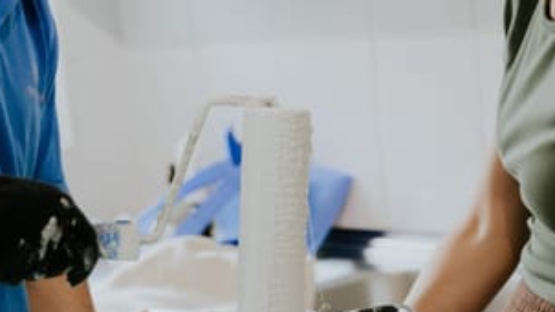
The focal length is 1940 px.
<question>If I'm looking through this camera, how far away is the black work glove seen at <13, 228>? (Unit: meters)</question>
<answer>1.47</answer>
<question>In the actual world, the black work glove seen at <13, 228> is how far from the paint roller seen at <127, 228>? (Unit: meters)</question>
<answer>0.44</answer>
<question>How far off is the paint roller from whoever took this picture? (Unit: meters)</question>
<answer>1.90</answer>
